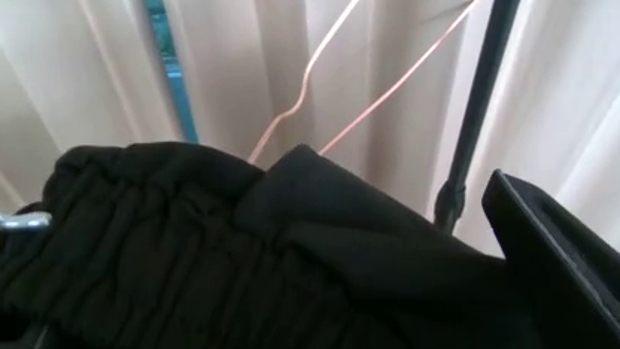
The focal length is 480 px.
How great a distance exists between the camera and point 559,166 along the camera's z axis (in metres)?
0.819

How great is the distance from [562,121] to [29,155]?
87.7 centimetres

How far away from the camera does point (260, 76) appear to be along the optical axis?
757mm

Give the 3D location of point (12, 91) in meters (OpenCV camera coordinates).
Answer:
(-0.466, -0.130, 0.722)

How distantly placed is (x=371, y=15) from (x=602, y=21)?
0.279m

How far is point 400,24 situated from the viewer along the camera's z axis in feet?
2.210

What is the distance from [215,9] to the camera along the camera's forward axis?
2.141 ft

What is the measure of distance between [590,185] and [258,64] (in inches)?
23.37

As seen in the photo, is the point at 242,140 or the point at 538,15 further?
the point at 242,140

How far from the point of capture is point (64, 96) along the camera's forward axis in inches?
28.86

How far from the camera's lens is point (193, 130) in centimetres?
80.1

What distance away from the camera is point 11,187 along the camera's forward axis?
861mm

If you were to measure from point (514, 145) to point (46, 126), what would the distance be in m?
0.773

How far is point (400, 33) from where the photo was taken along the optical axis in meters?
0.682

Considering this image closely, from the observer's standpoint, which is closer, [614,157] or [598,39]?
[598,39]

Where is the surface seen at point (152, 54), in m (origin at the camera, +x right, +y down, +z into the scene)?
(-0.229, -0.173, 0.691)

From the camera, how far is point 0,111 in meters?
0.746

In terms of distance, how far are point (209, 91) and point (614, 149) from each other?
24.83 inches

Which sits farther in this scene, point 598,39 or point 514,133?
point 514,133

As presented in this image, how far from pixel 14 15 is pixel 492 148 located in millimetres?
757

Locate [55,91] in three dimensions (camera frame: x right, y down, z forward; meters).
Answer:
(-0.396, -0.129, 0.725)
